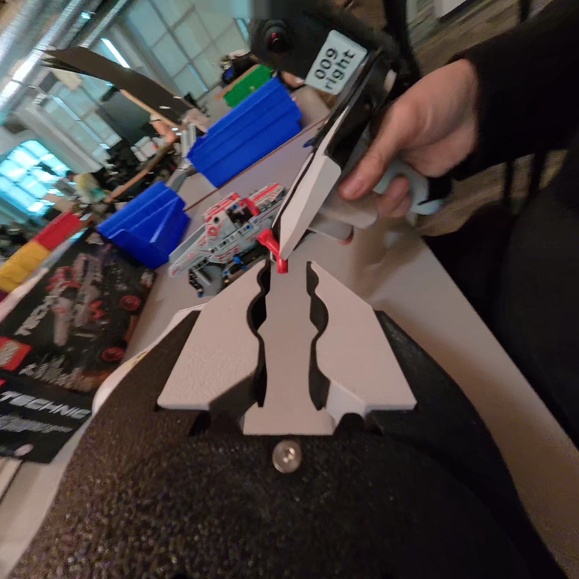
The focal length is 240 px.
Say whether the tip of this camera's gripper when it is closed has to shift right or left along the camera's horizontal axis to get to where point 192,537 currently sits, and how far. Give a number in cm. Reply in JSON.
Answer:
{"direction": "left", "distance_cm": 1.6}

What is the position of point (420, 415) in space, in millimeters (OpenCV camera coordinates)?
(33, 32, 61)

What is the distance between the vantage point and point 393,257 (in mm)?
227

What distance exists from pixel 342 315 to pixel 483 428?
0.164ft

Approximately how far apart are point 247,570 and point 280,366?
18.4 centimetres

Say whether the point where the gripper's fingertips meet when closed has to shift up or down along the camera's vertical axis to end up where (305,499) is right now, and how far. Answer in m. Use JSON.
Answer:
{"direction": "down", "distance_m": 0.053}

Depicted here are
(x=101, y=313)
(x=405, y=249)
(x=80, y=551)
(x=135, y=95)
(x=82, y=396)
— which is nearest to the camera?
(x=80, y=551)

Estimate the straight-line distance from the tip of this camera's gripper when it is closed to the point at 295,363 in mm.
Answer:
100

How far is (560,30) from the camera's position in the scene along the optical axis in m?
0.14

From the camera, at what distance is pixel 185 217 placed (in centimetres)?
62.5

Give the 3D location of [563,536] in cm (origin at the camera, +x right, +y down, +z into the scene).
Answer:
(11.2, 10.1, 10.0)

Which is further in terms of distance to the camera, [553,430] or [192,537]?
[553,430]

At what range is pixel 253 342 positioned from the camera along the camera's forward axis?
0.08 m

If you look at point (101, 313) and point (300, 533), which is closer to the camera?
point (300, 533)

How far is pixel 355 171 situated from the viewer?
152 mm

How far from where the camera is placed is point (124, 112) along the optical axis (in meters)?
3.68

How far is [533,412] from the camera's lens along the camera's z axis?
0.12 meters

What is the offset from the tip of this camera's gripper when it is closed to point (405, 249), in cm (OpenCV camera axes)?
(10.7, -2.3, 7.2)

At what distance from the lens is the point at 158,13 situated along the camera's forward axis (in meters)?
4.96

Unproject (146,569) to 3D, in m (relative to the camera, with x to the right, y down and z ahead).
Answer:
(-0.022, 0.043, 0.037)

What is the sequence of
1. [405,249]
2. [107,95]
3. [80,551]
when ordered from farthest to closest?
[107,95], [405,249], [80,551]

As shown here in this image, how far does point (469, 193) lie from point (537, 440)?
1.39 meters

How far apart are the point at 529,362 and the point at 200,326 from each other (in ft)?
0.58

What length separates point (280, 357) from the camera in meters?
0.23

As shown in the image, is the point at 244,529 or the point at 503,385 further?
the point at 503,385

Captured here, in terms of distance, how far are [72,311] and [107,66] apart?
3.916 feet

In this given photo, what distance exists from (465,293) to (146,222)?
730 mm
